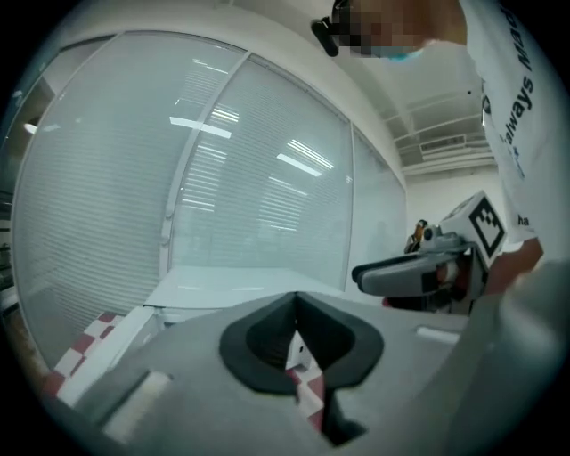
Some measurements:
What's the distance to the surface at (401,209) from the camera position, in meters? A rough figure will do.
2.10 m

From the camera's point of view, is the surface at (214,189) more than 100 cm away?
no

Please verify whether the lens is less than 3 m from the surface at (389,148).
yes

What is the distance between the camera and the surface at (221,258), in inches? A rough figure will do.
20 in

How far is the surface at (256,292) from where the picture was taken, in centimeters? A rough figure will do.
35 cm

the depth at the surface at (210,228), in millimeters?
481 mm

